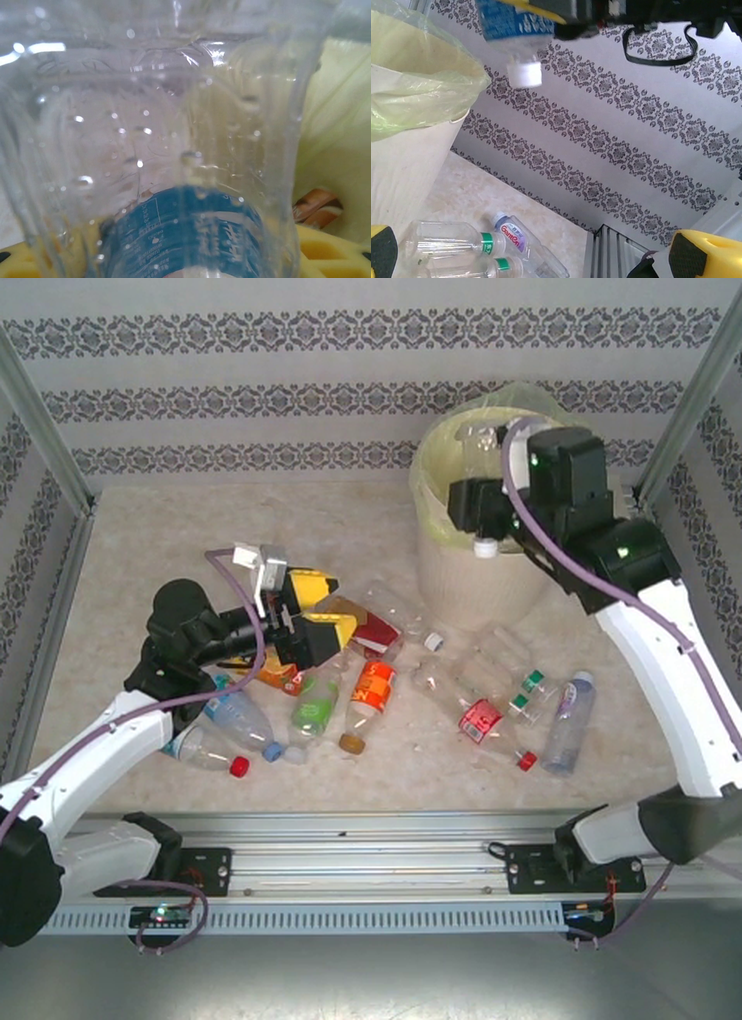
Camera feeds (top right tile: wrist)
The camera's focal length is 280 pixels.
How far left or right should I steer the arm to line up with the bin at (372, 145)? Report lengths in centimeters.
left 17 cm
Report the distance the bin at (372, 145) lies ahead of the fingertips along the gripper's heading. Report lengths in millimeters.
188 mm
